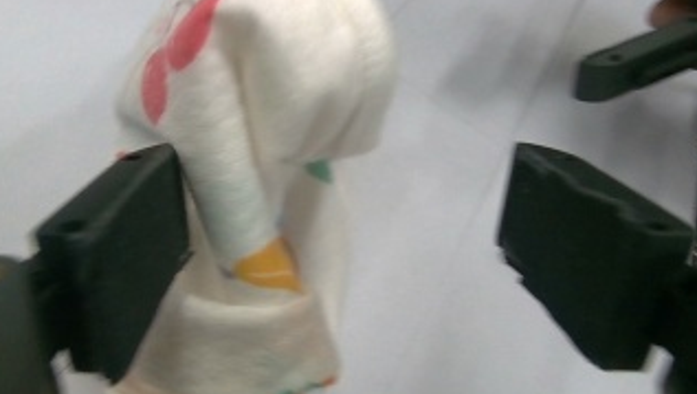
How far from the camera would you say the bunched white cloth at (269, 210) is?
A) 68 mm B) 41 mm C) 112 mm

C)

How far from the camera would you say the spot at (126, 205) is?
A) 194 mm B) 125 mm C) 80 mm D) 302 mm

C)

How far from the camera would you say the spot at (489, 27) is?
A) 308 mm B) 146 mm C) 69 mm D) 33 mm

A)

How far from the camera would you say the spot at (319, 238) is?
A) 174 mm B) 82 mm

A)

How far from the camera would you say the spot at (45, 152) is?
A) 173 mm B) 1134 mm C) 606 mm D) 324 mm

A)

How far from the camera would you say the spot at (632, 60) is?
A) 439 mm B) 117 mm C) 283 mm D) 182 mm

D)

